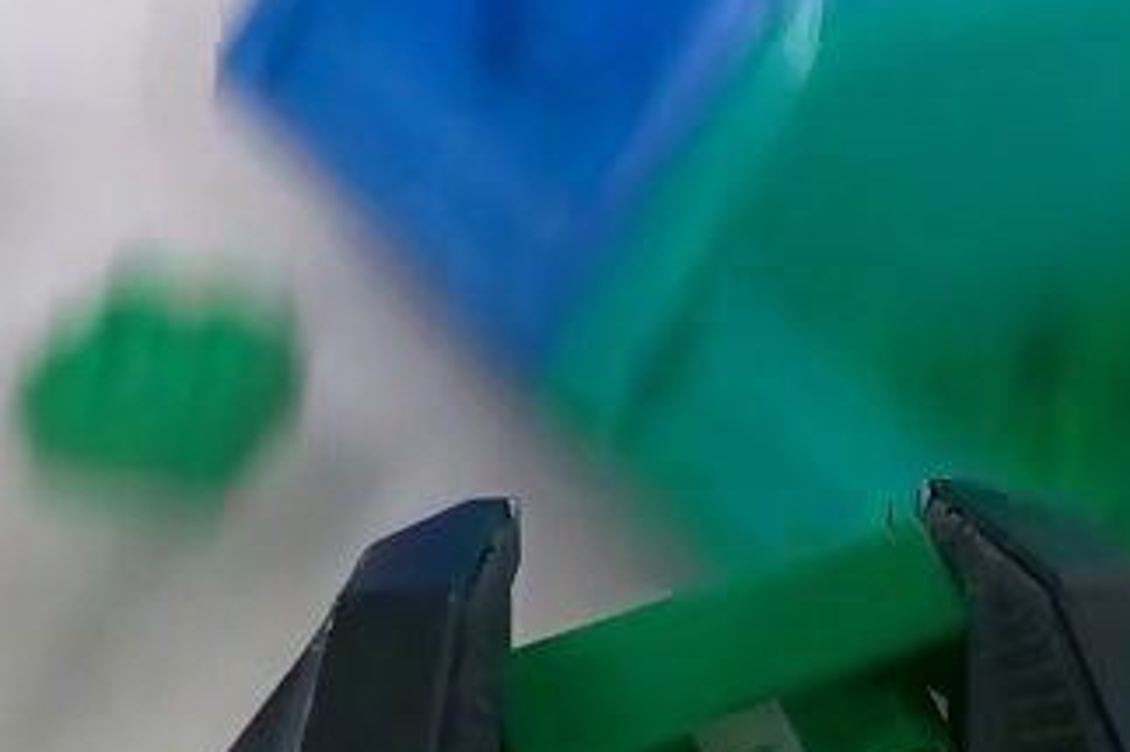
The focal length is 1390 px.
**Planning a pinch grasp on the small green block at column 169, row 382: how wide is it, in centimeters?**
3.9 cm

